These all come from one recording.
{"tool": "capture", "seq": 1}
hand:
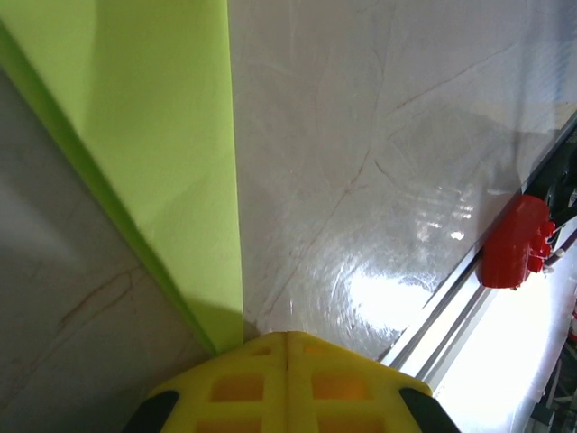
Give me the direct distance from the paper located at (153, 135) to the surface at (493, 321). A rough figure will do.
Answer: ~29 cm
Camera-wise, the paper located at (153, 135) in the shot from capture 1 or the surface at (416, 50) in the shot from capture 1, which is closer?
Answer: the paper located at (153, 135) in the shot from capture 1
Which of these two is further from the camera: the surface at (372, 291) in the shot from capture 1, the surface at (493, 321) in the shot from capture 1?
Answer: the surface at (493, 321) in the shot from capture 1
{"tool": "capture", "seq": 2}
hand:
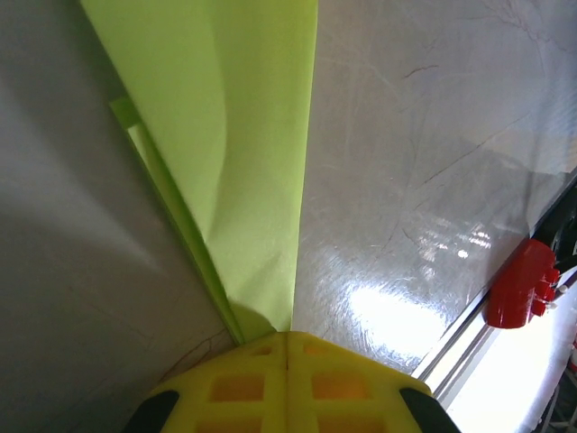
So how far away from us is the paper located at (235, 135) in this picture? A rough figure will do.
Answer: ~7 cm
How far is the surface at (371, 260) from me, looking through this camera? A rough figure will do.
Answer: ~11 cm
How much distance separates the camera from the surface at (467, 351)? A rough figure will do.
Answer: ~22 cm
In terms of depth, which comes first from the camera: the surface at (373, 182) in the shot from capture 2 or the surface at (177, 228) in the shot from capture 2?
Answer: the surface at (177, 228) in the shot from capture 2
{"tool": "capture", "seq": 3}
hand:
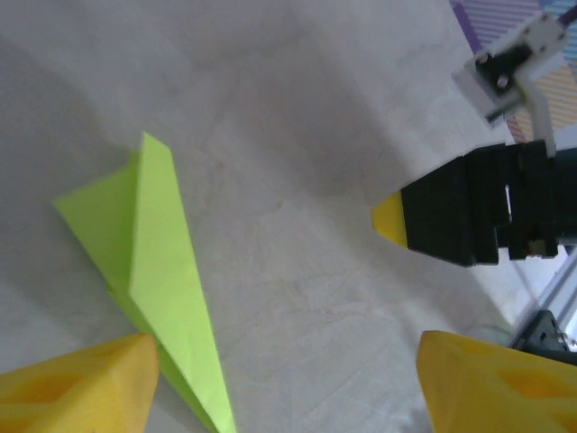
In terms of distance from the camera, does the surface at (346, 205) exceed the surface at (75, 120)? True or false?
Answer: true
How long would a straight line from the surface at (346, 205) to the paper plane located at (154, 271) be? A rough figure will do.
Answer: ~18 cm
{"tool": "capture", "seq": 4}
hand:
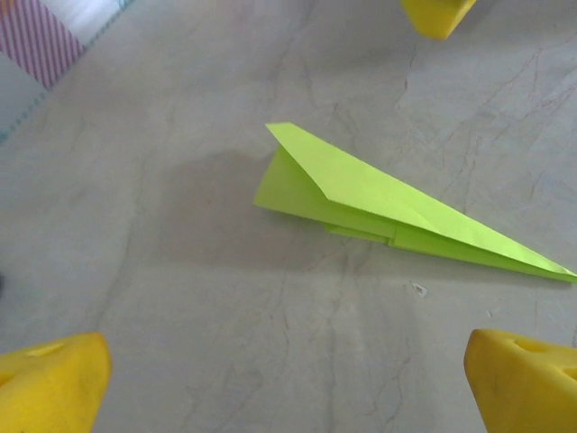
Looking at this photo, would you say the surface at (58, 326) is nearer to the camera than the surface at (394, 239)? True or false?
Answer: false
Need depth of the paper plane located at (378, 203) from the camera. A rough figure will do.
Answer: ~20 cm
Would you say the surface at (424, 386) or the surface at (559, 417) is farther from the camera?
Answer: the surface at (424, 386)
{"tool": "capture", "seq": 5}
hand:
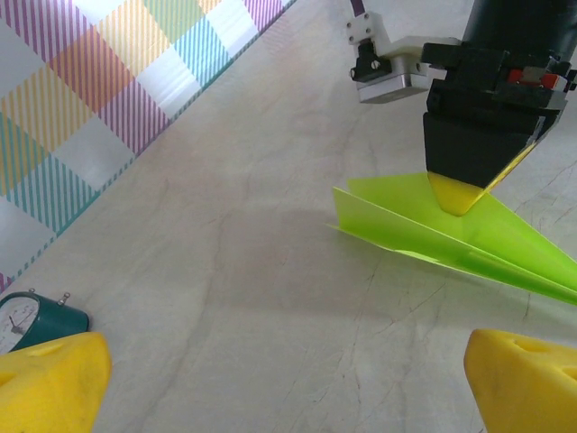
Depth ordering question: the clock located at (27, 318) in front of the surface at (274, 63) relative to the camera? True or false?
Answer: true
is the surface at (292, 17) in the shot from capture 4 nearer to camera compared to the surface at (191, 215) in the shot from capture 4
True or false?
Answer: false
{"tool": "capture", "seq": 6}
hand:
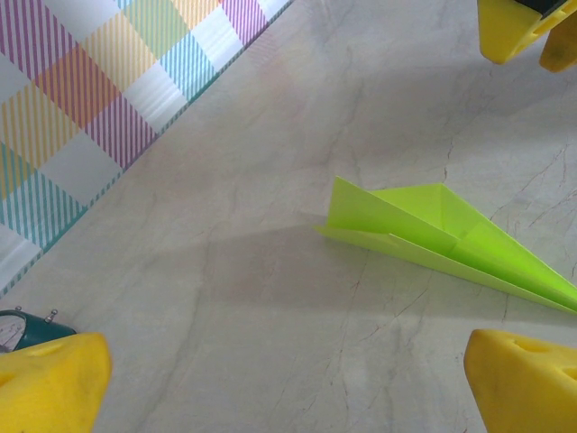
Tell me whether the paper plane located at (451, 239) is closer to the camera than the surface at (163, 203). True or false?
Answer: true
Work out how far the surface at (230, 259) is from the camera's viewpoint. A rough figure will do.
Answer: ~35 cm
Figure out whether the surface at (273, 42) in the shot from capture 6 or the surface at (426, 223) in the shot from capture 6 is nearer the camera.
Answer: the surface at (426, 223) in the shot from capture 6
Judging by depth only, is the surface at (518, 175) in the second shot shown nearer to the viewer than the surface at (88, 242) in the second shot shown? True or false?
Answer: false
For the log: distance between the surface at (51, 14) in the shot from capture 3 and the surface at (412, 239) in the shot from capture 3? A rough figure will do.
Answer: ~27 cm
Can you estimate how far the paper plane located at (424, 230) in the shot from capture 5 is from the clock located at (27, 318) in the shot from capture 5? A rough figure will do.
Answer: ~36 cm
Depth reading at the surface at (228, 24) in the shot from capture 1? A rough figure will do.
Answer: ~6 cm
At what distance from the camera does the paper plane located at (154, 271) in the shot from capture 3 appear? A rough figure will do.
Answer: ~19 cm
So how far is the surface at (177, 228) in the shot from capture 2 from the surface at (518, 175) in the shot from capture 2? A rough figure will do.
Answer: ~20 cm
